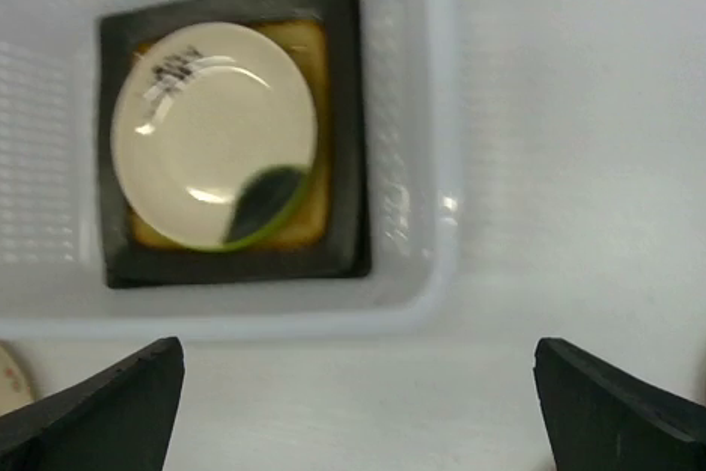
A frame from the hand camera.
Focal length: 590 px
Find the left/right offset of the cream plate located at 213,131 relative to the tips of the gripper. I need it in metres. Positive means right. -0.100
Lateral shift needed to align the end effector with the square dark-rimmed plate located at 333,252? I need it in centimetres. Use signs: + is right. -1.6
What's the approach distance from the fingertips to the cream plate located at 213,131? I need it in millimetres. 261
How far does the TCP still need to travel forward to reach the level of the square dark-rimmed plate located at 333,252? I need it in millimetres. 183
